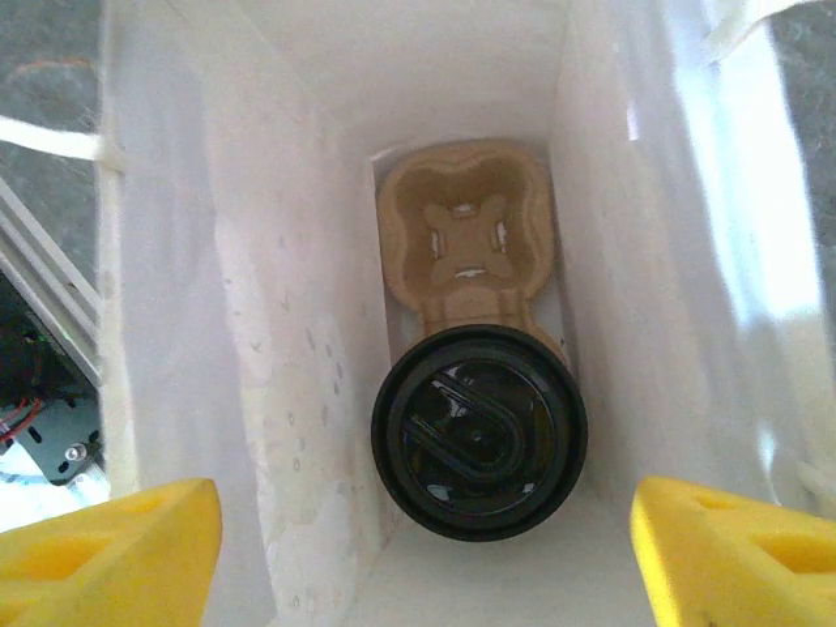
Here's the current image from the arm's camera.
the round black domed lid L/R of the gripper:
right
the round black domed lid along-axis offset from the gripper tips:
4 in
